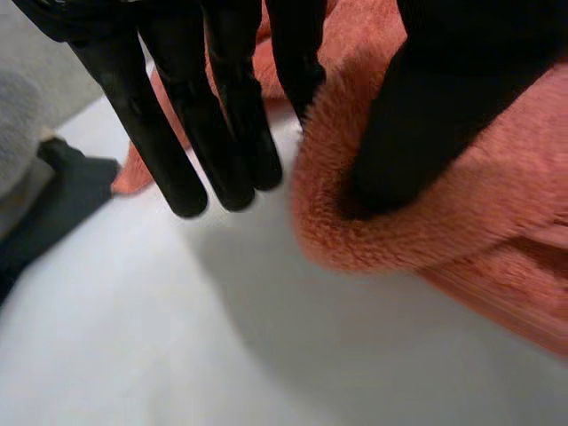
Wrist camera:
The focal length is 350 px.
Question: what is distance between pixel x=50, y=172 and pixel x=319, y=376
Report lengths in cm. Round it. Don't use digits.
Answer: twenty-four centimetres

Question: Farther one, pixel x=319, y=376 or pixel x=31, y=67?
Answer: pixel x=31, y=67

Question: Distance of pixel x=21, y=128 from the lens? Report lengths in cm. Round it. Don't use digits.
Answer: twenty centimetres

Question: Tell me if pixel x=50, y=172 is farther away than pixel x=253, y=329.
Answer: yes

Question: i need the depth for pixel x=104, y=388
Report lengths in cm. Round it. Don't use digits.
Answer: fourteen centimetres

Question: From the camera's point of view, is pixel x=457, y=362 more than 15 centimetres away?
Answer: no

